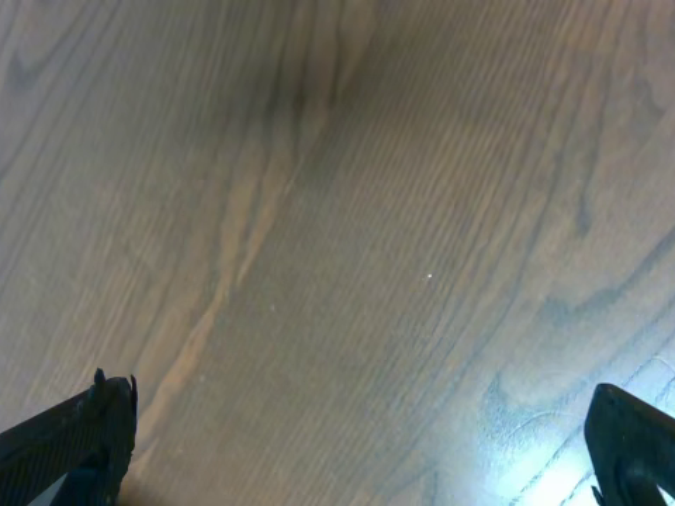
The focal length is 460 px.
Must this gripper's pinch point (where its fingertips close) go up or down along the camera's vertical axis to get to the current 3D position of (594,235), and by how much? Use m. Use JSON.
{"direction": "up", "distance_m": 0.045}

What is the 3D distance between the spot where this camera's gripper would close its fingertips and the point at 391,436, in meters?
0.228

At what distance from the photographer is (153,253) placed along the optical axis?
1.184 ft

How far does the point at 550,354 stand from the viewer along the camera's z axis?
26.9 centimetres

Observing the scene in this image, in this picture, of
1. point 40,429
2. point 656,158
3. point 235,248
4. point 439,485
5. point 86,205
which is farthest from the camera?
point 86,205

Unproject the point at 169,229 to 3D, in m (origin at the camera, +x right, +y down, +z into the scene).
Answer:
(-0.128, -0.018, 0.356)

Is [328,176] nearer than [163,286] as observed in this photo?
Yes

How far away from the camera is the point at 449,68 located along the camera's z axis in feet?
0.934

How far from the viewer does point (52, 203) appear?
1.293ft

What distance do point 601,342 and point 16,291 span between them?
0.461 meters

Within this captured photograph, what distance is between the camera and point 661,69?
246 millimetres

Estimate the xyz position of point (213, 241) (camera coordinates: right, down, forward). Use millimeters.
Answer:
(-92, -9, 343)

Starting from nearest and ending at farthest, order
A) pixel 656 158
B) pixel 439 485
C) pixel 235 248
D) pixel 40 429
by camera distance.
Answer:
pixel 40 429 < pixel 656 158 < pixel 439 485 < pixel 235 248

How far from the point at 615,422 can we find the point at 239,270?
28.2 cm

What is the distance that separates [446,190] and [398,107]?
0.063m

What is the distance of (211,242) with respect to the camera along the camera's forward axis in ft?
1.127

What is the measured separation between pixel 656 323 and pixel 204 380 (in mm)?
303

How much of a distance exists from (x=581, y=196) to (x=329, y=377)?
0.651 ft

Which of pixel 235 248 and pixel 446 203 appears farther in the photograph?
pixel 235 248

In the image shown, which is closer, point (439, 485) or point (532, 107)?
point (532, 107)

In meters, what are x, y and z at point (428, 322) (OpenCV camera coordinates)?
(0.059, 0.045, 0.293)

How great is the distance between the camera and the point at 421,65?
290mm

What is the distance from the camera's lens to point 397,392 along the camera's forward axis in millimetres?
301

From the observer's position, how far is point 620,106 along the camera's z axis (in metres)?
0.253

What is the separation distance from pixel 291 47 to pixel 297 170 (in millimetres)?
87

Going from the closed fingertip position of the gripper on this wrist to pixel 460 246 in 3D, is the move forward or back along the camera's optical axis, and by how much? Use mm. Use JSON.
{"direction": "forward", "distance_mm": 190}

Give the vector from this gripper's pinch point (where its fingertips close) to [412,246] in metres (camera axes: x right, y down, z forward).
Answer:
(0.045, -0.039, 0.200)
